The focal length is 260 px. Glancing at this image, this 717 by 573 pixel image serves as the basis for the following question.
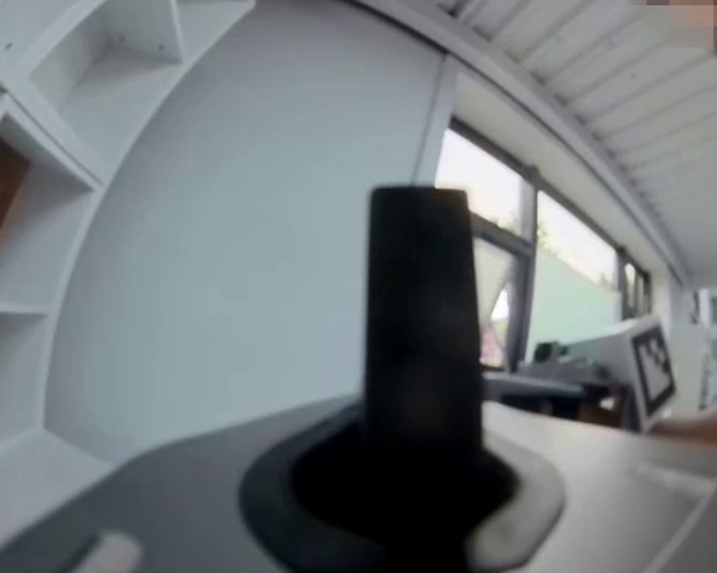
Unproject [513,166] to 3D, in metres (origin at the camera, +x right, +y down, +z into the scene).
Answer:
(1.161, -0.898, 1.667)

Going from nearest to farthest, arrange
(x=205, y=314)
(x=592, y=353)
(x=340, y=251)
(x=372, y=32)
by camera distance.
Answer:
(x=592, y=353), (x=205, y=314), (x=340, y=251), (x=372, y=32)

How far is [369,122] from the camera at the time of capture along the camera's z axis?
94.9 centimetres

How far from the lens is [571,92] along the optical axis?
1.204 metres

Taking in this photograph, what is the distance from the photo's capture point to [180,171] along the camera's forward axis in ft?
2.388

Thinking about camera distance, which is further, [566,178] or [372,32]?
[566,178]

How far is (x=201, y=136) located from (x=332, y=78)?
57.5 cm

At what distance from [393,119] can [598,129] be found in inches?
71.90

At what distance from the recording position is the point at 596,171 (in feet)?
4.951

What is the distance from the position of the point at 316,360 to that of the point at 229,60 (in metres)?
1.161

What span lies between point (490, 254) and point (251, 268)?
139.5 cm

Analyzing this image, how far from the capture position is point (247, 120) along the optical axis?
2.632 ft

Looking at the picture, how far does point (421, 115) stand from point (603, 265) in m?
2.507

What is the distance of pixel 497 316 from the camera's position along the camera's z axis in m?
1.542

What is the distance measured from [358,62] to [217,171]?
80.6 cm

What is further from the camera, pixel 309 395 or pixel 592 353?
pixel 309 395

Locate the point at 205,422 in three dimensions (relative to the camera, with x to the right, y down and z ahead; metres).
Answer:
(-0.448, 0.397, 0.698)

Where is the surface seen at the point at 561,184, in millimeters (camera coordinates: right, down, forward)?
(1670, -829, 1720)

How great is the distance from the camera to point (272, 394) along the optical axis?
76.3cm

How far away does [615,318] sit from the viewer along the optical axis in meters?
2.033

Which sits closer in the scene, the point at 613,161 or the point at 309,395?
the point at 309,395

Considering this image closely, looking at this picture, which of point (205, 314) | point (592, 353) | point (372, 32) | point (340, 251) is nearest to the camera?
point (592, 353)

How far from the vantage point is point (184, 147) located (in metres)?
0.734
